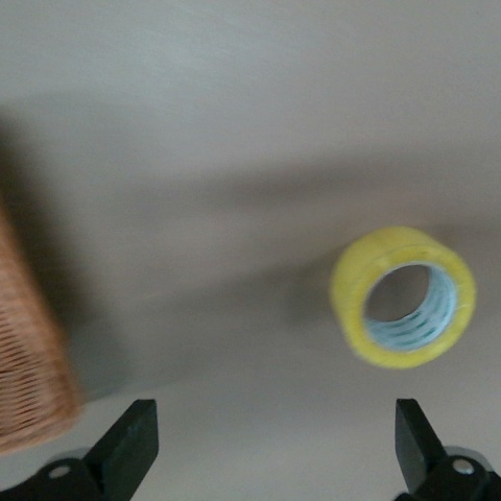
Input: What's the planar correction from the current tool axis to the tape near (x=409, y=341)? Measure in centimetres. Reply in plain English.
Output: To center the tape near (x=409, y=341) on the tool axis, the gripper moves 9.9 centimeters right and 2.5 centimeters down.
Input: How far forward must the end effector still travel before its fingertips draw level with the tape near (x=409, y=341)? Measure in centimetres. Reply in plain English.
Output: Only counting the approach direction, the tape near (x=409, y=341) is forward of the fingertip plane by 17.1 centimeters.
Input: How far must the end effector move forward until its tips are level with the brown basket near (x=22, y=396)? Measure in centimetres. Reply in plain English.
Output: The approach-axis offset between the TCP and the brown basket near (x=22, y=396) is 12.1 centimeters.
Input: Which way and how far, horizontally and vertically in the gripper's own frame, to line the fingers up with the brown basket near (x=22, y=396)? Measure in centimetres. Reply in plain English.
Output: The in-plane displacement from the gripper axis to the brown basket near (x=22, y=396) amounts to 19.2 centimeters left and 5.1 centimeters down.
